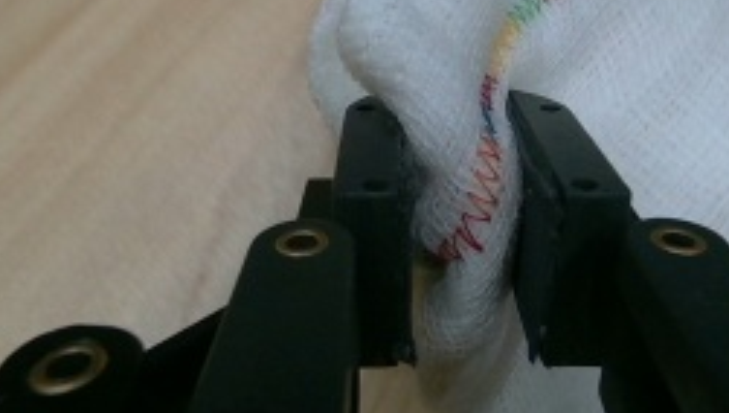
What's the distance from my viewpoint to the surface at column 257, row 269? Answer in a sentence.
The surface at column 257, row 269 appears at a camera distance of 70 mm.

Depth to the surface at column 30, row 228, please. Answer in a sentence.
The scene depth at the surface at column 30, row 228 is 125 mm.

Identify the one closer to the camera: the surface at column 715, row 15 or the surface at column 457, row 245. Answer in a sentence.
Comparing the surface at column 715, row 15 with the surface at column 457, row 245, the nearer to the camera is the surface at column 457, row 245.

How far would I have to move to get from the surface at column 466, row 237 to the surface at column 30, row 228 in a straight line? Answer in a sentence.
Going straight from the surface at column 466, row 237 to the surface at column 30, row 228 covers 86 mm.

What's the camera's distance to the surface at column 466, row 237? Answer in a sentence.
From where the picture was taken, the surface at column 466, row 237 is about 90 mm away.

